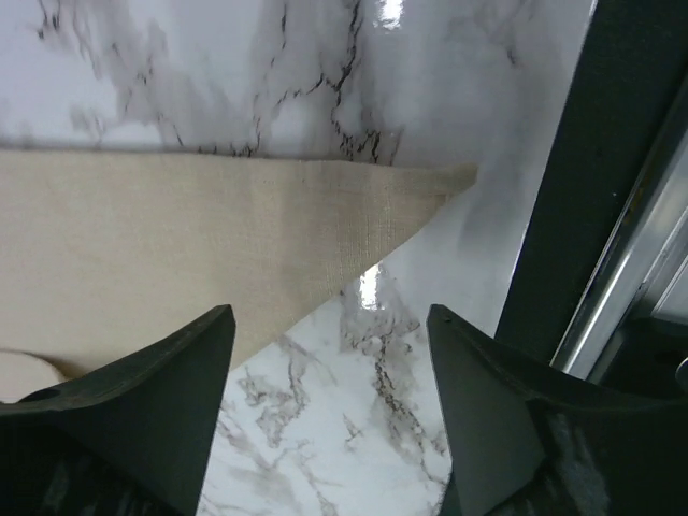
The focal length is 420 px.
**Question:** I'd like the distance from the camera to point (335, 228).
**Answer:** 17.7 cm

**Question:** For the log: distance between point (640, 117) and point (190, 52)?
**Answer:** 15.4 cm

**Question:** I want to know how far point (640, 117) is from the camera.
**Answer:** 12.7 cm

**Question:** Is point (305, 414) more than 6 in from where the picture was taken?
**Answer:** Yes

